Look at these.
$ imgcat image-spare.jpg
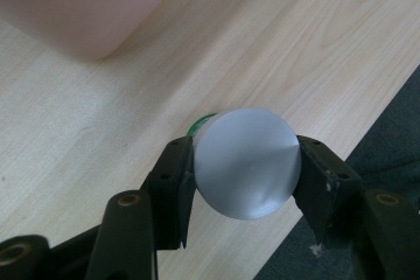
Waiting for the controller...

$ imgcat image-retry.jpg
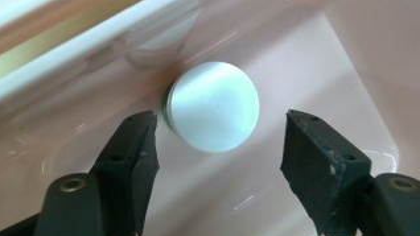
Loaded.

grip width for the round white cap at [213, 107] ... 40 mm
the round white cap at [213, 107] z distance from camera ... 124 mm
